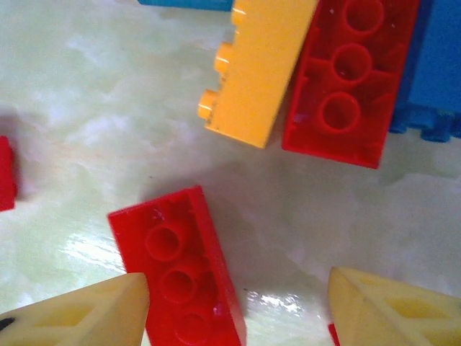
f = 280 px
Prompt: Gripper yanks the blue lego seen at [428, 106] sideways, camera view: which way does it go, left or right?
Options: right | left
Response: left

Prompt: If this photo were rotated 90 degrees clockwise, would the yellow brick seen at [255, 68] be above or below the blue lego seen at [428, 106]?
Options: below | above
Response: above

